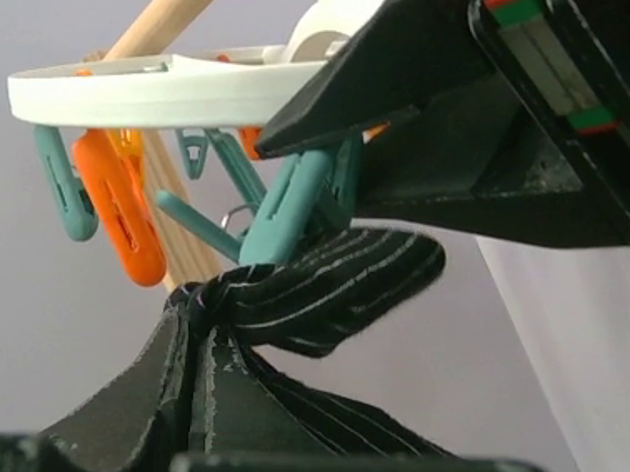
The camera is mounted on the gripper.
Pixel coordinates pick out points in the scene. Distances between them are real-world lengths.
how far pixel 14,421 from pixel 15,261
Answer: That's roughly 13.5cm.
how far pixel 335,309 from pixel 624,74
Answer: That's roughly 6.2cm.
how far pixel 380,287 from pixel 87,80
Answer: That's roughly 12.8cm.
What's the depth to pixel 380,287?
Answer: Looks like 13.0cm.
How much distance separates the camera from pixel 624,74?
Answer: Somewhere near 10.8cm.
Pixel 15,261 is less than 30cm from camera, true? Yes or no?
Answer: No.
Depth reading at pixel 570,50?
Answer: 10.5cm, roughly.
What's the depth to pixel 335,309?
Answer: Around 12.9cm.
